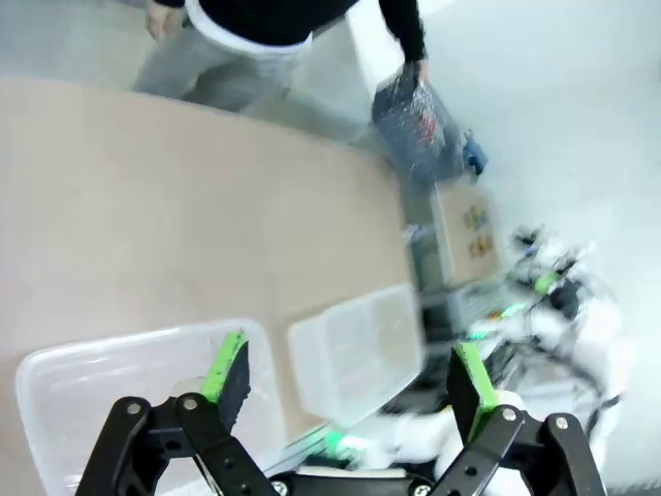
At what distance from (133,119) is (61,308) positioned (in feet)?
0.991

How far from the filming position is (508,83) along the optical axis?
2.327 m

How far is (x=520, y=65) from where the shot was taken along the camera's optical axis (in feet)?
7.240

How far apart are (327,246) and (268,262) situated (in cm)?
17.1

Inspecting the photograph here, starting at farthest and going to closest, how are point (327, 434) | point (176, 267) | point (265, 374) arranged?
point (327, 434) > point (265, 374) > point (176, 267)

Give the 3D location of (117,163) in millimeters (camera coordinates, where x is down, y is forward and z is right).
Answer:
(-130, 470, -307)

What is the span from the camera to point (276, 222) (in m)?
0.687

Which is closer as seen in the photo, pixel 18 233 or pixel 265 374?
pixel 18 233

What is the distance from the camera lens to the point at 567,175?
2346mm

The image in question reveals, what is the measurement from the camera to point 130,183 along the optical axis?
483mm

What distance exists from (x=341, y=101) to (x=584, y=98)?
1.813 meters

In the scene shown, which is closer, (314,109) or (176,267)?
(176,267)

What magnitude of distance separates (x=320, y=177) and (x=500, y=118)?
7.552 ft

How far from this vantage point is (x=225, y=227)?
0.599 metres

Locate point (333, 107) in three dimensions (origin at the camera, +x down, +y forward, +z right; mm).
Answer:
(-1024, 2503, 20)

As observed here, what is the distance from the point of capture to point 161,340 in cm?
47.6

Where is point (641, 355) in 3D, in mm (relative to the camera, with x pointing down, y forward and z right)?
(723, 1911, 2202)

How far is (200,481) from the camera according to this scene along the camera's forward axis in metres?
0.461

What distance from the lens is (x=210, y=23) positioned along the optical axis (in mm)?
659

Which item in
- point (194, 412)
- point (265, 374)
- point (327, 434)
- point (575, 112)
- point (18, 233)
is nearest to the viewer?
point (194, 412)

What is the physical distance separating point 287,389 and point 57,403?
15.29 inches

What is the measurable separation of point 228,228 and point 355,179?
0.418 meters

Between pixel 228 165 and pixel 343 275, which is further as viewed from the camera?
pixel 343 275
